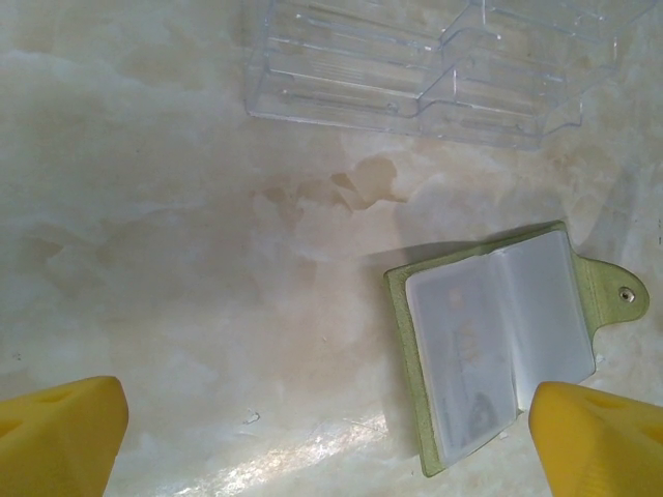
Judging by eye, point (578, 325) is 26.1 centimeters from the camera.
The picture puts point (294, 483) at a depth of 18.6 centimeters.
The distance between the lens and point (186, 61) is 18.1 centimeters.
